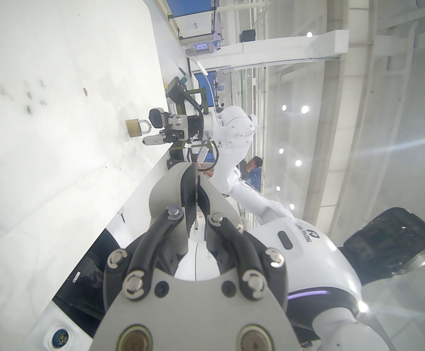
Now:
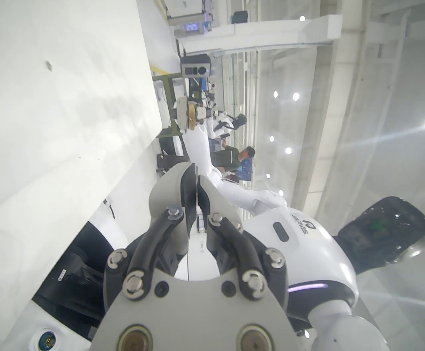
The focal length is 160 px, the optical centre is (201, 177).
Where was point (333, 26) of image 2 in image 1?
[340, 41]
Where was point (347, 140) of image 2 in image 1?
[359, 152]
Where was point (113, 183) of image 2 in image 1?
[130, 190]
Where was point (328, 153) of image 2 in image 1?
[340, 165]
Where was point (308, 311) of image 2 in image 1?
[312, 318]
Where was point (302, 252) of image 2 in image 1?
[305, 260]
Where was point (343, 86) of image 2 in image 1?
[353, 98]
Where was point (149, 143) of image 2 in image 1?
[161, 155]
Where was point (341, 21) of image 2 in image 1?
[348, 36]
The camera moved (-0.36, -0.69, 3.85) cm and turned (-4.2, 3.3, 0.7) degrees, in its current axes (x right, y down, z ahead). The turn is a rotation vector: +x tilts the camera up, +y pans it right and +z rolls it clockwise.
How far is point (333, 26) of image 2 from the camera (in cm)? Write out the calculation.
Match in image 1: (340, 41)
Lens distortion: too large to triangulate
Estimated depth ≈ 256.2 cm
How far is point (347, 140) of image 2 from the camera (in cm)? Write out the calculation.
Match in image 1: (359, 152)
Lens distortion: too large to triangulate
Estimated depth ≈ 315.9 cm
